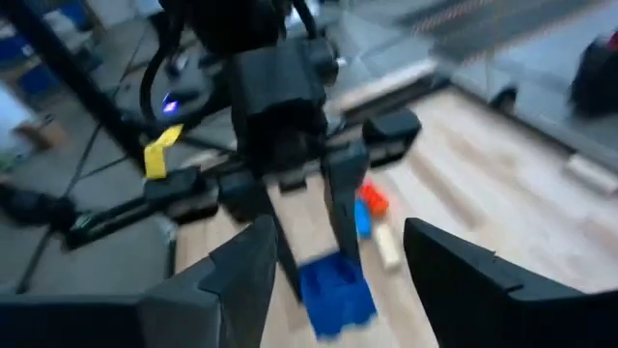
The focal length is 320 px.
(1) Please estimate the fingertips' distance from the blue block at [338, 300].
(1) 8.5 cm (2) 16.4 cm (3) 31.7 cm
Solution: 1
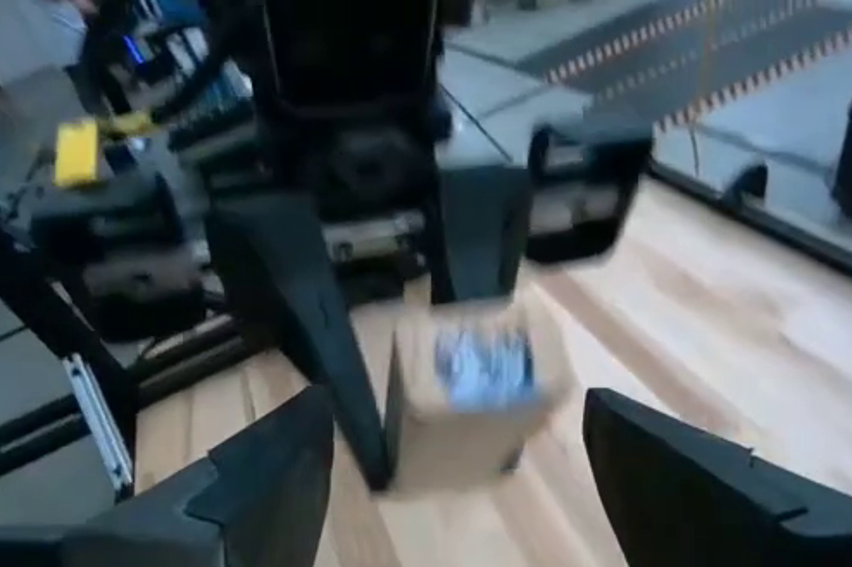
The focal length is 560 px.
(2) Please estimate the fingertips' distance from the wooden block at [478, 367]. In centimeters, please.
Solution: 2.0 cm
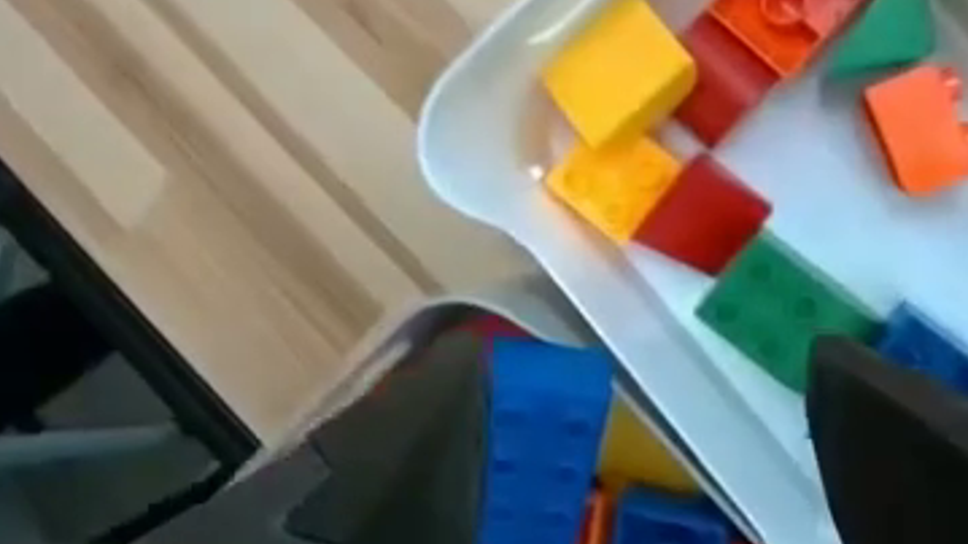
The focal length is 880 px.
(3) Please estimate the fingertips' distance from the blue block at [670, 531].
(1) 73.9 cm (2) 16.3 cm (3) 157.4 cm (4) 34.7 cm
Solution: 2
